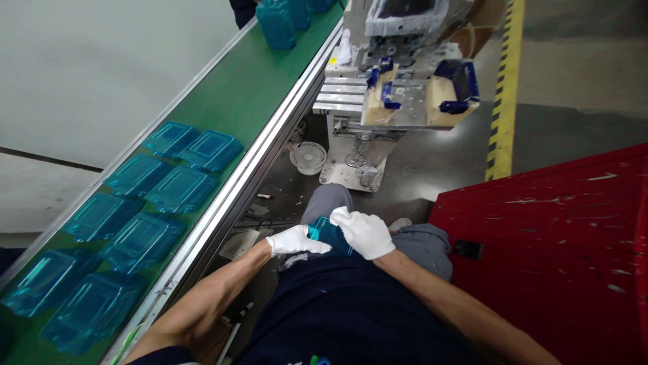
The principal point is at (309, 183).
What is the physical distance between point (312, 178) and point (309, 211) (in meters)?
0.746

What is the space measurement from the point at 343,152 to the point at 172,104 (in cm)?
81.9

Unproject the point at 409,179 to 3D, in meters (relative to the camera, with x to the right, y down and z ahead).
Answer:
(0.730, -0.039, 1.153)

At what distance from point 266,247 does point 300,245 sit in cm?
6.8

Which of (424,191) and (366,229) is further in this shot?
(424,191)

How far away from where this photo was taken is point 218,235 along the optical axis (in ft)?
1.218

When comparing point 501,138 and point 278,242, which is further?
point 501,138

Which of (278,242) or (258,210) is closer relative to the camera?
(278,242)

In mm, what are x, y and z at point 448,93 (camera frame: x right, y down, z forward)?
(221, -192, 252)

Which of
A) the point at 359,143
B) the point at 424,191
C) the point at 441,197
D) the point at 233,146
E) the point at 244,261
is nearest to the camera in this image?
the point at 244,261

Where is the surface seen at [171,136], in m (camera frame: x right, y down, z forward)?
(-0.361, -0.164, 0.411)

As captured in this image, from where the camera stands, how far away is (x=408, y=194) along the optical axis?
3.669 ft

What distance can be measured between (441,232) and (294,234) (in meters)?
0.533

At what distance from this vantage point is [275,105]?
463 mm

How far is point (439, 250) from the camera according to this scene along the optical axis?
46.1 cm

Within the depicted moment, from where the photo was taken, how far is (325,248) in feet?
1.113

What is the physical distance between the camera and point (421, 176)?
114.9cm

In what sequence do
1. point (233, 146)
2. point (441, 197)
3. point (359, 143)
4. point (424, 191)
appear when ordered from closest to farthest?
point (233, 146), point (359, 143), point (441, 197), point (424, 191)

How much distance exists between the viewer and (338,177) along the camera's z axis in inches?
41.56

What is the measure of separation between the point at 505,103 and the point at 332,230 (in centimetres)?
198.4

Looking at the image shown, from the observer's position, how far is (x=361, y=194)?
1133 mm

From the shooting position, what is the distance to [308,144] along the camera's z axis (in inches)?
40.99

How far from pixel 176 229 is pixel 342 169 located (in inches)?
36.36
